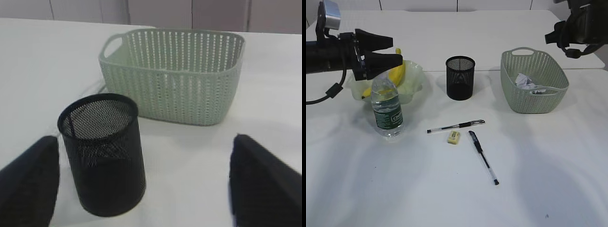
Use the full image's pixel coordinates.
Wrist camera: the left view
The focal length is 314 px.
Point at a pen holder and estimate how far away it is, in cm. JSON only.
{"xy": [103, 152], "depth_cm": 30.1}
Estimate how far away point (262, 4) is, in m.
1.644
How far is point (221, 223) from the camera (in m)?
0.321
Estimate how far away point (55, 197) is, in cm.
11.5
